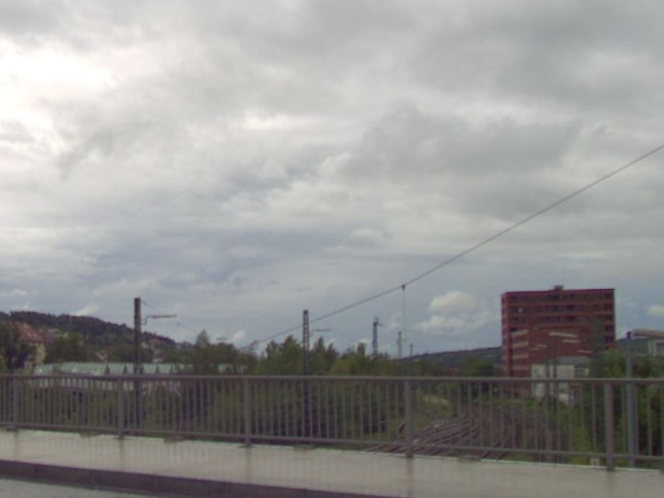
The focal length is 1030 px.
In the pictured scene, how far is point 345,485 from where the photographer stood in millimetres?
11195

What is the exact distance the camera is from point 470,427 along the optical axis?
13.1 metres

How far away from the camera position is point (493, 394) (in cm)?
1309

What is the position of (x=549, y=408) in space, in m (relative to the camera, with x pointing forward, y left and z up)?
(12.70, -2.46, -1.85)

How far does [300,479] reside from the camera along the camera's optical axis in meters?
11.6

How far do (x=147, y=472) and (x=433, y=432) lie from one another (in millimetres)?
3717

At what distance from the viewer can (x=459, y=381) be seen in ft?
43.5

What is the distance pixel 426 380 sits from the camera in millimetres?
13499

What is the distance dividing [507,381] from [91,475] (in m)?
5.15

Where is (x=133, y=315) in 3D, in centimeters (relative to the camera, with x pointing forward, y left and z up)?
(7435, 1453, -471)

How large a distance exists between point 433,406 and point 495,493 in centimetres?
293

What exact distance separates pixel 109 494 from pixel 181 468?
1151mm

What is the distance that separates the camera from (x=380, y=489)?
10.8 m

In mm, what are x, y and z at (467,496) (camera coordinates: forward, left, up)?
(10252, -1273, -2336)

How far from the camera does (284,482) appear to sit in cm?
1139

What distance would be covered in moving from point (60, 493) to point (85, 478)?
887 millimetres

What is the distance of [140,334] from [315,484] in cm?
6470

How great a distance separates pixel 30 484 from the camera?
40.8ft
